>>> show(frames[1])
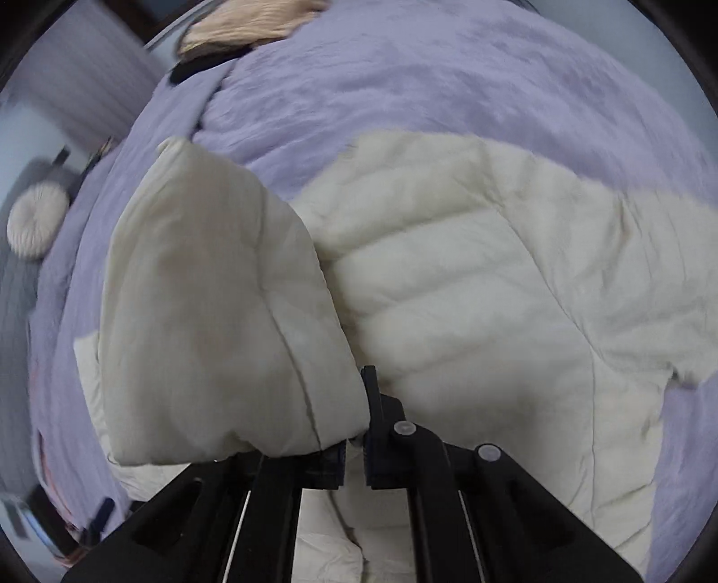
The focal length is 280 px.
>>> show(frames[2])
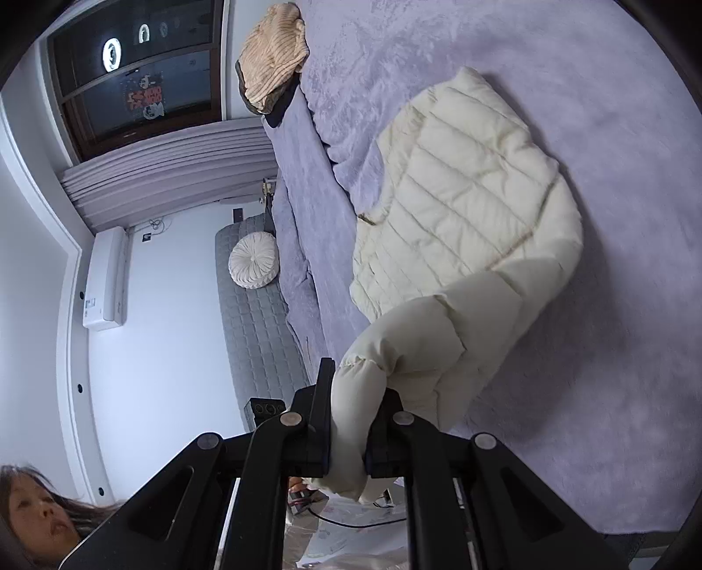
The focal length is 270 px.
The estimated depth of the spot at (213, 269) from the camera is 189 centimetres.
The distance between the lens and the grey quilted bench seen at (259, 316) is 158 centimetres.
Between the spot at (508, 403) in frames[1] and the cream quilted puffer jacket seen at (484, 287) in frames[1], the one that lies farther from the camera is the cream quilted puffer jacket seen at (484, 287) in frames[1].
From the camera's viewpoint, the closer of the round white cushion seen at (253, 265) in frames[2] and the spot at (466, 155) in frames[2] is the spot at (466, 155) in frames[2].
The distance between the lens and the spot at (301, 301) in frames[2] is 127 centimetres.
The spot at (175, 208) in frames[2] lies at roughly 200 centimetres from the camera.
